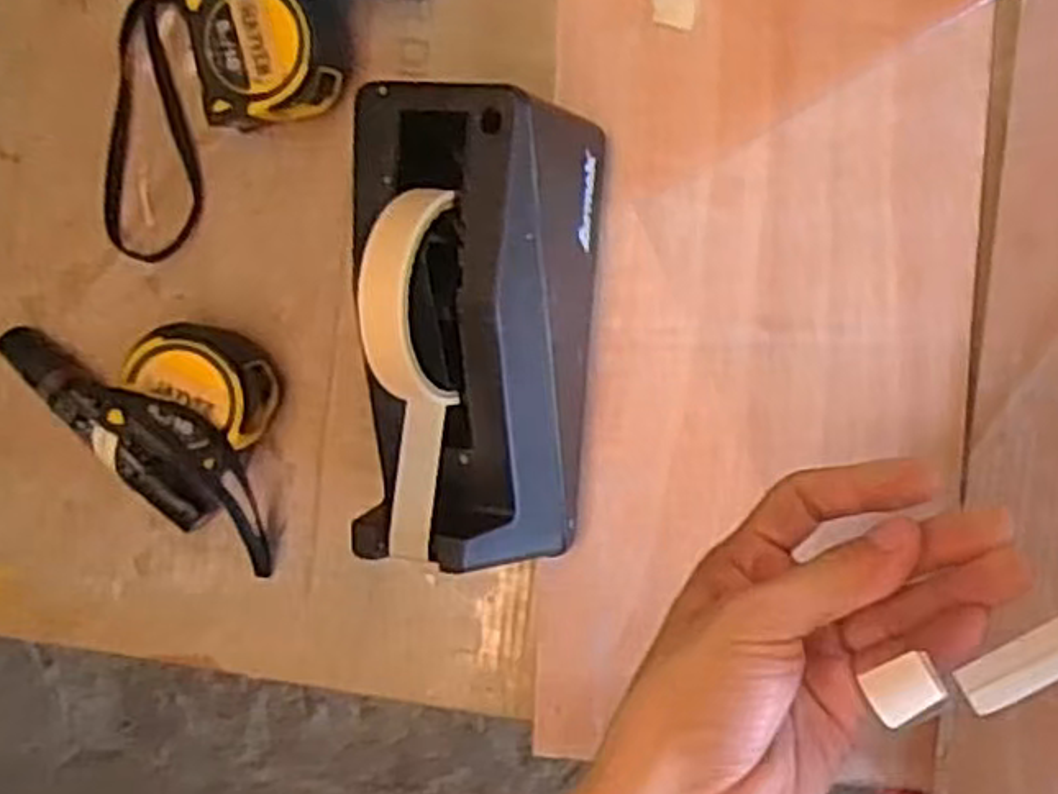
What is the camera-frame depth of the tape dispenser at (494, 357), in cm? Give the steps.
Opposite edges: (473, 83), (473, 573)
Physical span parallel to the image plane ≈ 21.2 cm
Span in the image = 573 - 83 = 490 px
Focal length ≈ 1080 px
Depth = focal length · physical span / span in the image = 1080 · 21.2 / 490 = 46.7 cm
